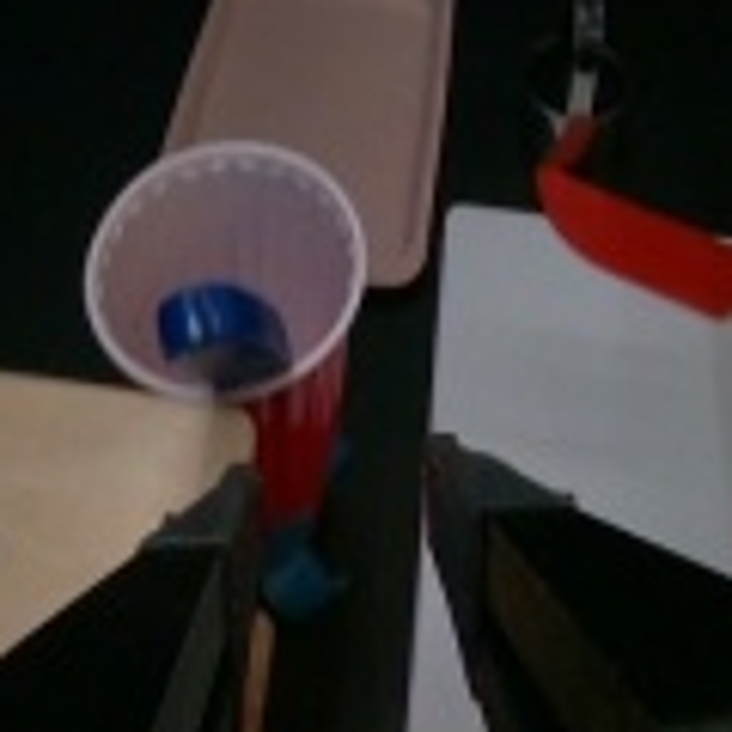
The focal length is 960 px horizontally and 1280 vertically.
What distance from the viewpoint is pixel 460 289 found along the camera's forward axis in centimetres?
45.6

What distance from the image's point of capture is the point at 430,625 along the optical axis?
373 mm

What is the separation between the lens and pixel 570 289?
17.86 inches

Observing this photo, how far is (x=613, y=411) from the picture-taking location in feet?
1.36

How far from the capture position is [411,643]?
0.37 metres

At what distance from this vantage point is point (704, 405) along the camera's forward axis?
413 mm

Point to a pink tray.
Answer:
(326, 64)

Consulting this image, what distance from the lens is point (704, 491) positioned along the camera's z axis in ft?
1.28

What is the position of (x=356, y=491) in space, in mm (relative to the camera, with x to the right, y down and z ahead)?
(-4, 40, 406)

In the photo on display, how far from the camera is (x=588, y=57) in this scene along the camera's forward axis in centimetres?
51.3

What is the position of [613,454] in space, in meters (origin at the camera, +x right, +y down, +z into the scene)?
(0.102, 0.028, 0.403)
